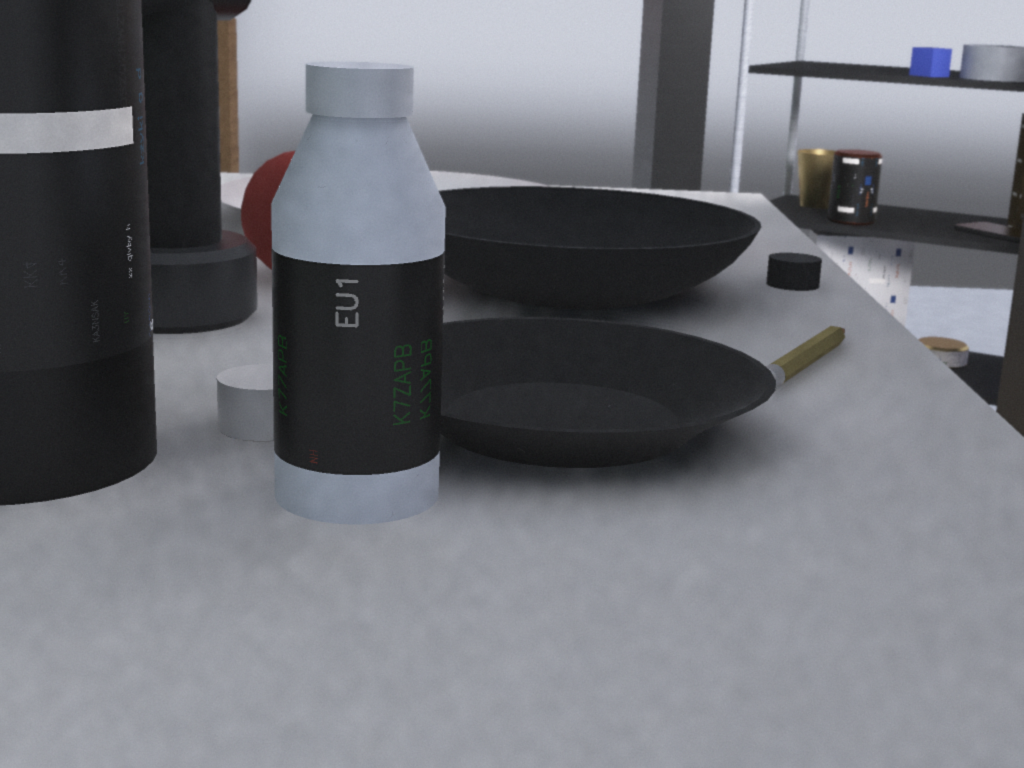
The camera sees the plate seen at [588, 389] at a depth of 52 cm.
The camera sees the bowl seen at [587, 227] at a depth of 78 cm.
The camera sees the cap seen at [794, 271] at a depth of 73 cm.
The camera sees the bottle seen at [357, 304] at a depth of 38 cm.
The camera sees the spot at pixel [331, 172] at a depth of 38 cm.
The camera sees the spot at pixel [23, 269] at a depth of 39 cm.
